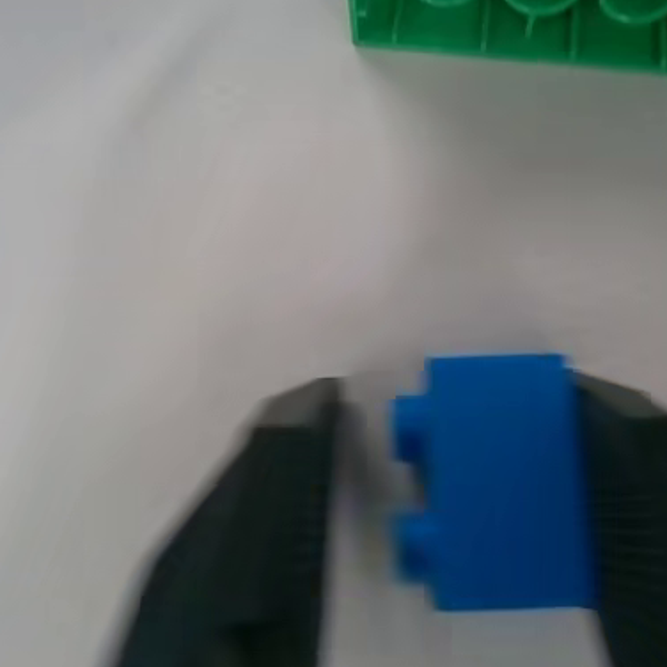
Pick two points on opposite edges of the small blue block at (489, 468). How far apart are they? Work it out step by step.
Actual size: about 3.1 cm
Opposite edges: (486, 357), (495, 609)
Size in the image = sqrt((495 - 486)^2 + (609 - 357)^2) = 252 px
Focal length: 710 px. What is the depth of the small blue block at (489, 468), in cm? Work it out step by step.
Distance = focal length * actual size / size in the image = 710 * 3.1 / 252 = 8.7 cm
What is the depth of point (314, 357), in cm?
11.3
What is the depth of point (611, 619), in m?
0.079
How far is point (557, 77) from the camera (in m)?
0.125
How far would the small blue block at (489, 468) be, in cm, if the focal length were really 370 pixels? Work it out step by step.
Distance = focal length * actual size / size in the image = 370 * 3.1 / 252 = 4.6 cm
